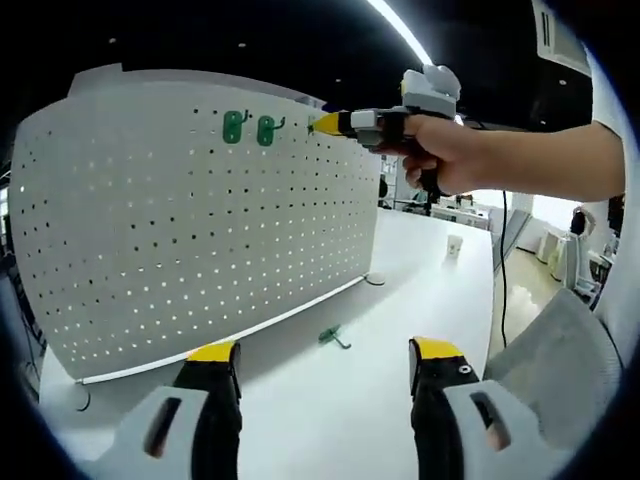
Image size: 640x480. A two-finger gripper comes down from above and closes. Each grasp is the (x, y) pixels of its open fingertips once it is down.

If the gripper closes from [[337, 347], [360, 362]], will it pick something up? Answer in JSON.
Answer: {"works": false, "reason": "misses"}

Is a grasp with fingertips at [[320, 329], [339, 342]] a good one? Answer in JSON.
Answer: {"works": true}

